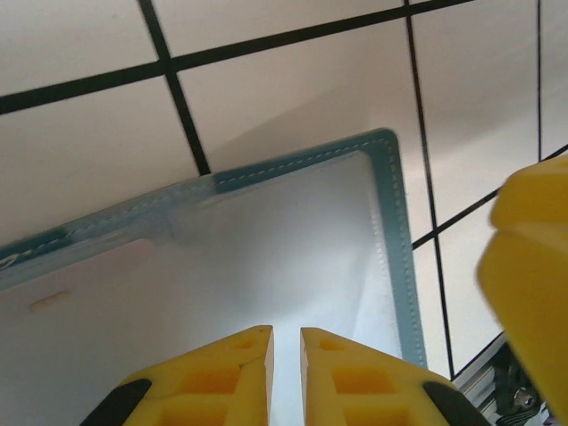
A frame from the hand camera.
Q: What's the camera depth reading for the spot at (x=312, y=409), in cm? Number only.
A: 5.7
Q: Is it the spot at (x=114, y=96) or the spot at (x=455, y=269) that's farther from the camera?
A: spot at (x=455, y=269)
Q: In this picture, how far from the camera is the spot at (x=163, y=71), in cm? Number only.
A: 9.9
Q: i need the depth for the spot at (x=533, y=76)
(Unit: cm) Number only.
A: 19.4
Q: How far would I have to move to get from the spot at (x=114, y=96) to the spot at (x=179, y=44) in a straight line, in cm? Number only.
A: 2.4
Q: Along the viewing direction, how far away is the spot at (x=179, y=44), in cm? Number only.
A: 10.0
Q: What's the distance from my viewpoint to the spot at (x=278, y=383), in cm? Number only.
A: 13.6
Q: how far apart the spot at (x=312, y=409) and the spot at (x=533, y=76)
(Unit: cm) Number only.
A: 22.0
